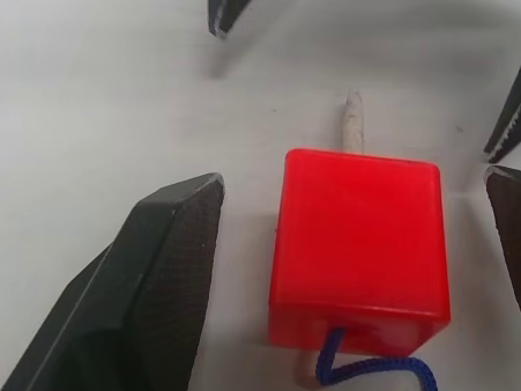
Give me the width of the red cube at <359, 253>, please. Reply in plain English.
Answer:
To fit around the red cube at <359, 253>, the fingers should spread 29 mm.
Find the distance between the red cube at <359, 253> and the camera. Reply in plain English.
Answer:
The red cube at <359, 253> lies at roughly 77 mm from the camera.
